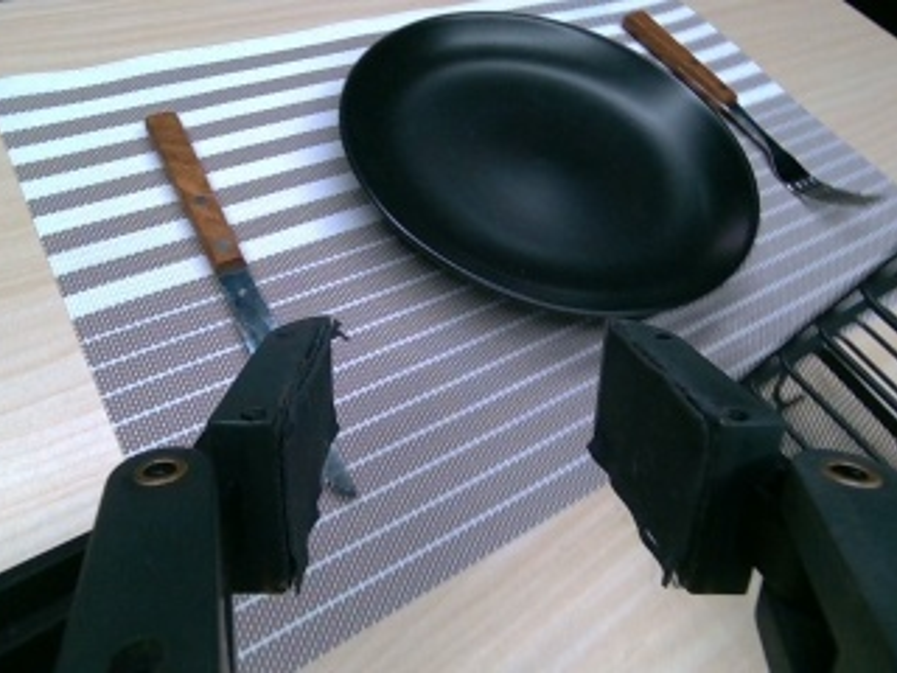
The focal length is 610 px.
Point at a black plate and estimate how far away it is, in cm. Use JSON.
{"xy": [548, 164], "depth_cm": 31.6}
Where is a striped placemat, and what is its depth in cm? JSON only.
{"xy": [463, 368], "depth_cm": 25.2}
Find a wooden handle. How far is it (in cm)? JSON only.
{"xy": [172, 141], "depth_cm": 28.1}
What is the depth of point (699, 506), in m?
0.076
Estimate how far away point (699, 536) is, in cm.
7.7
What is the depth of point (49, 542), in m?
0.193
